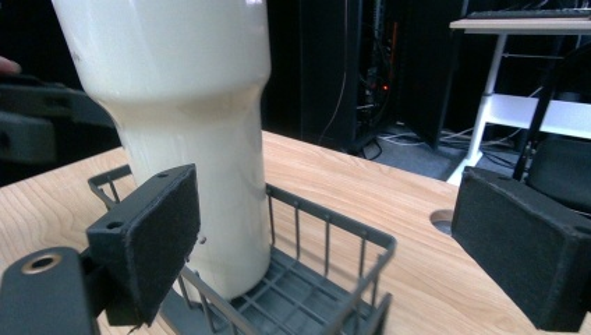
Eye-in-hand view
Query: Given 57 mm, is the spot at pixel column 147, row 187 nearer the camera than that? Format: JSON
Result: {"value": false}
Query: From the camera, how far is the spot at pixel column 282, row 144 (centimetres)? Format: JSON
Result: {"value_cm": 55.6}
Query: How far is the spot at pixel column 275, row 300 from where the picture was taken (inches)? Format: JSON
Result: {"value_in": 8.4}
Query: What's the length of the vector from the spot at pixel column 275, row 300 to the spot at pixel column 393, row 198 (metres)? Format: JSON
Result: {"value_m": 0.233}
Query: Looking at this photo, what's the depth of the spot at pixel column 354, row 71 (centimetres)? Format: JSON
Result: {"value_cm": 152.1}
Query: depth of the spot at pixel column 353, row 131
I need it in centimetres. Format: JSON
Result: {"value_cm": 167.7}
